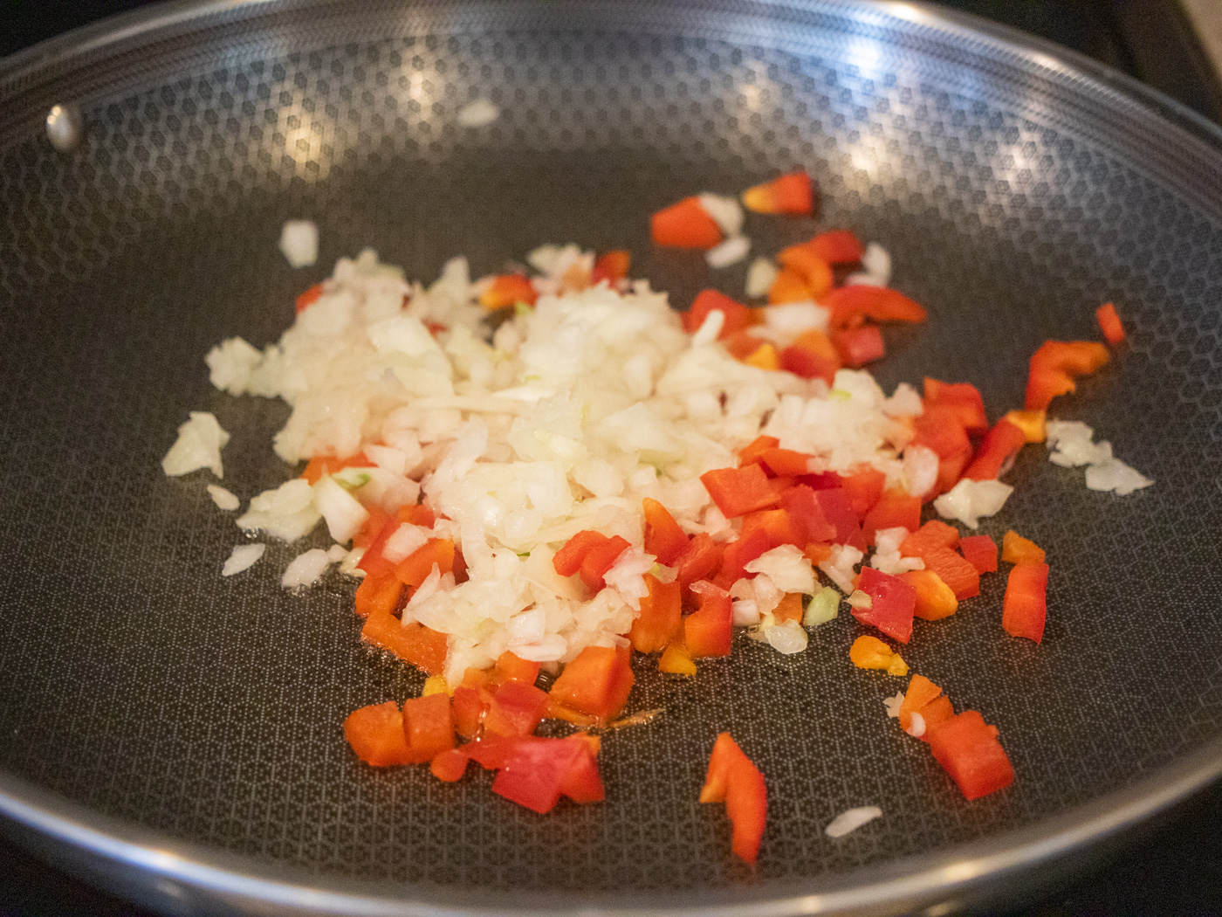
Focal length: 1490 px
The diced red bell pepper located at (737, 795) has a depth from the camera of 29.2 cm.
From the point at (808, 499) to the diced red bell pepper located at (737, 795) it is 7.5 cm.
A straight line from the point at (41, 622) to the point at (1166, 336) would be 27.9 cm long.
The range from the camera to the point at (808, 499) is 33.7 cm.
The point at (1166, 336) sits 38.1 cm from the camera.
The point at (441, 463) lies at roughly 34.9 cm from the camera.
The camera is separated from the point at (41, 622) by 32.4 cm.
